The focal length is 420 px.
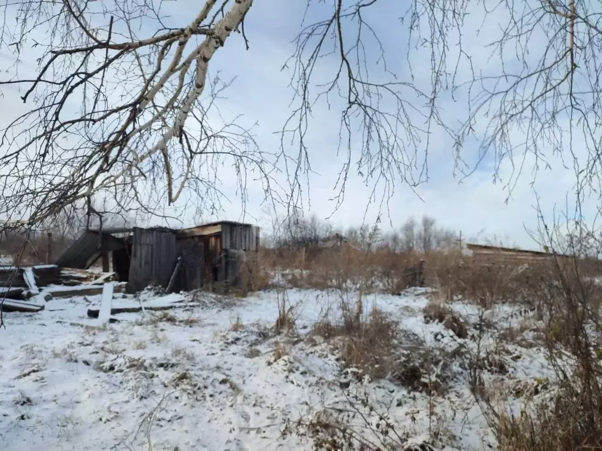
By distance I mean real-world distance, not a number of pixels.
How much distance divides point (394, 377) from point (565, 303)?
241 cm

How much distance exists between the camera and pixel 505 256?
1162cm

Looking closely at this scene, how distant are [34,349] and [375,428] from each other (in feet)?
15.0

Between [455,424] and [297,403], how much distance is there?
1.58m

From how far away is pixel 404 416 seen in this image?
165 inches

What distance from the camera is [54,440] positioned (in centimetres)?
359

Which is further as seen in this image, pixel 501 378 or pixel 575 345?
pixel 501 378

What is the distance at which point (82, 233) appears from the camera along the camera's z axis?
304cm

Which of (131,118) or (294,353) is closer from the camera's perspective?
(131,118)

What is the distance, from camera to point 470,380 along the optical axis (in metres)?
4.63

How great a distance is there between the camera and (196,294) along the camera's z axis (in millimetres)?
10625

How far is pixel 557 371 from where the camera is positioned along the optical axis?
3.01 m

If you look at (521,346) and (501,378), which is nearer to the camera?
(501,378)

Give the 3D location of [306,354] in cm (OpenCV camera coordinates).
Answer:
(8, 178, 582)

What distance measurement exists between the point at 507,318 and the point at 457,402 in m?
3.02

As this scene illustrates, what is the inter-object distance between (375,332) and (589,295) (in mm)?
2925

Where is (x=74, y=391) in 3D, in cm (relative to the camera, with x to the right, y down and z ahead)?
(-238, 176, 444)

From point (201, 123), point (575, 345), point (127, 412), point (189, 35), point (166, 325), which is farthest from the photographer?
point (166, 325)

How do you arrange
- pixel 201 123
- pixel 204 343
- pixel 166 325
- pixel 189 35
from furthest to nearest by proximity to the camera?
pixel 166 325
pixel 204 343
pixel 201 123
pixel 189 35

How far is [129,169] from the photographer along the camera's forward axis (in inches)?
107

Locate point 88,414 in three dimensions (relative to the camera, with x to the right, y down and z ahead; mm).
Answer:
(-2049, 1823, 4059)

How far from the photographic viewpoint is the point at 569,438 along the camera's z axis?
2.71 meters

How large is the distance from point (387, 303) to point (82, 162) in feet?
26.9
